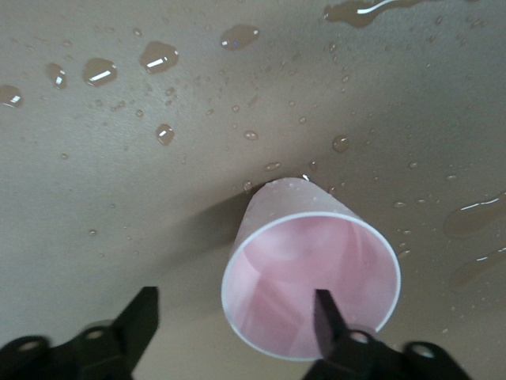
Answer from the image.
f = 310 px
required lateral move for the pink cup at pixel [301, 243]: Right.
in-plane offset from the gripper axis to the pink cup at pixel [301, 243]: 1.7 in to the right / 0.9 in up.
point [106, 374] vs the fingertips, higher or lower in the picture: Lower.
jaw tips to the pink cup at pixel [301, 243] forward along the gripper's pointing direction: 1.9 in.
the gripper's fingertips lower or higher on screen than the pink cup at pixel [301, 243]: Lower.
